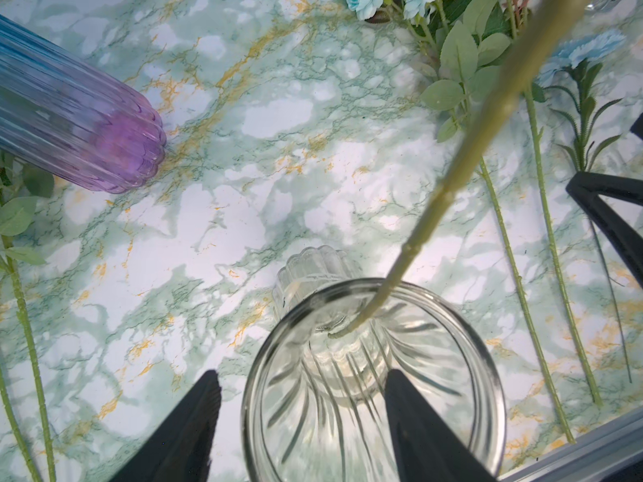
Input: to line up with the stem at x=549, y=228, should the gripper go left or right?
Output: right
Input: Is the bloom at x=590, y=48 inside the sphere of radius 800mm centered on the gripper fingertips?
Output: yes
Input: In the direction the gripper is pointing, would moving 500mm take the fingertips beyond the stem at x=549, y=228?
Output: yes
Input: Which vertical direction in the frame gets the stem at x=549, y=228 over to the bloom at x=590, y=48?
Output: up
